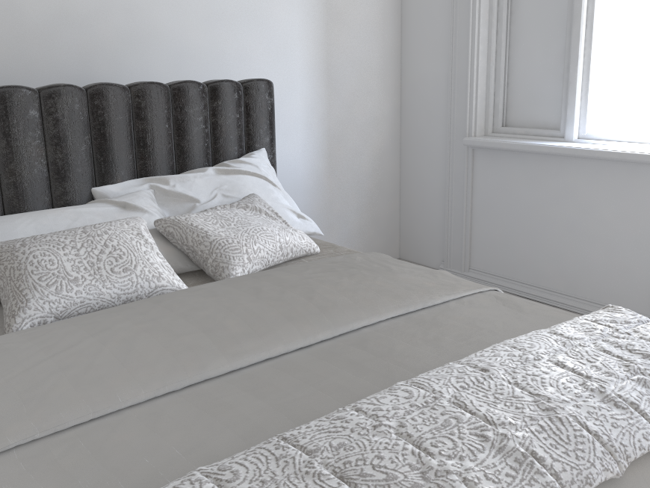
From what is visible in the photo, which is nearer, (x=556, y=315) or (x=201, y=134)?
(x=556, y=315)

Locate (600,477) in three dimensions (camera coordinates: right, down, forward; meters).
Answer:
(0.44, 0.37, 1.07)

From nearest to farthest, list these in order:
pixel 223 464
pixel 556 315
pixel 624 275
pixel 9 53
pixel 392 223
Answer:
pixel 223 464 < pixel 556 315 < pixel 9 53 < pixel 624 275 < pixel 392 223

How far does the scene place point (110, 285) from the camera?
186 cm

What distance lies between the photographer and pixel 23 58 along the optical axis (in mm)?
2718

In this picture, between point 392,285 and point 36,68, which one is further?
point 36,68

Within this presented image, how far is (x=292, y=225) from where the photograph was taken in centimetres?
268

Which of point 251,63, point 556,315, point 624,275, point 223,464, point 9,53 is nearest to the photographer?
point 223,464

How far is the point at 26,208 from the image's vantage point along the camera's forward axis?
2355 mm

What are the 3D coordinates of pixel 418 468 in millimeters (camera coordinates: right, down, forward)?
(141, 339, 1012)

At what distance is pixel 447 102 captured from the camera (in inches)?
149

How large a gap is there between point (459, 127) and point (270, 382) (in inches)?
104

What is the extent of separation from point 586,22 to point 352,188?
5.03 feet

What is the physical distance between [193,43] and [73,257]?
1.64 metres

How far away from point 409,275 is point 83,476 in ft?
3.82

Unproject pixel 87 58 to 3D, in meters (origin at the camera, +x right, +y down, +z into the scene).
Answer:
(-1.04, -0.81, 2.88)

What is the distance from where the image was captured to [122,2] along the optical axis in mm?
2920

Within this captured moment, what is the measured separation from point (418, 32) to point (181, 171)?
1867mm

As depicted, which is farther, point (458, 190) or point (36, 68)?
point (458, 190)

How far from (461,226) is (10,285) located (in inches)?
104

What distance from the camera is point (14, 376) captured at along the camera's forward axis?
4.58 feet

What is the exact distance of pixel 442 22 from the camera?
3.71 m

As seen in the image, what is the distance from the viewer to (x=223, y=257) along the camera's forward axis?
211 cm
